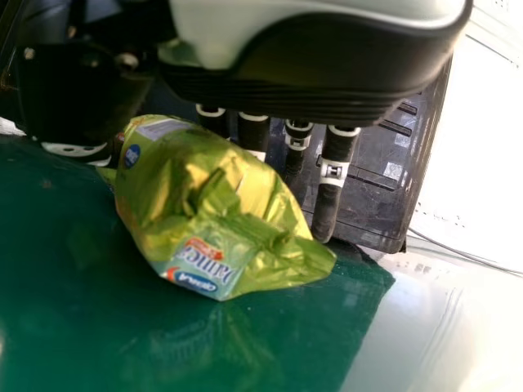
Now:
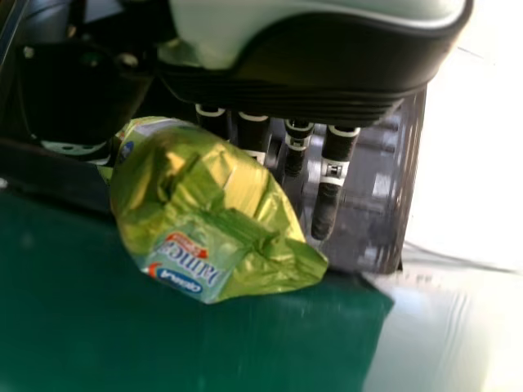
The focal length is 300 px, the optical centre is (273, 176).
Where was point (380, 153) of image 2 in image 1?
[396, 135]
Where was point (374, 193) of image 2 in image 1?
[386, 173]
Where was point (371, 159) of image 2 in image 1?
[387, 139]
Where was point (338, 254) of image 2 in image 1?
[345, 228]
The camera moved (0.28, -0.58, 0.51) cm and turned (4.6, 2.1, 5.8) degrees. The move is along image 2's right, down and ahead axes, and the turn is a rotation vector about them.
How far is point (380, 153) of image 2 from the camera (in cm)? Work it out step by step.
Same point in image 1: (396, 135)
Lens distortion: too large to triangulate
Depth by eye ≈ 21.3 cm
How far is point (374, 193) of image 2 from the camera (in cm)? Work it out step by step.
Same point in image 1: (386, 173)
Lens distortion: too large to triangulate
Depth by eye ≈ 21.4 cm
